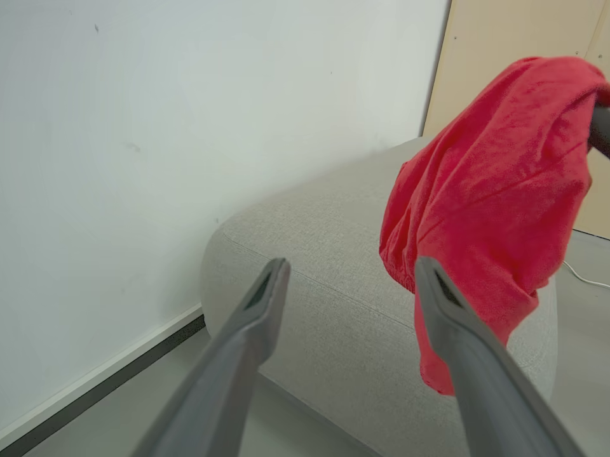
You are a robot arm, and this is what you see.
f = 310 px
depth reading for point [87, 223] - 49.8cm
estimated depth of point [142, 230] - 57.4cm
viewer distance to point [375, 271] - 41.7cm
